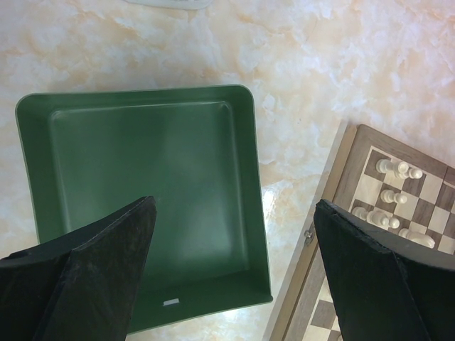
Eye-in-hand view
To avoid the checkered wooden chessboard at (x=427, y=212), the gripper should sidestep left.
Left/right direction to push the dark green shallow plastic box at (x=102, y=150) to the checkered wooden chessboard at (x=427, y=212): right.
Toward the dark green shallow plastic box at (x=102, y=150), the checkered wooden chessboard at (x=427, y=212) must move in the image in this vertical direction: up.
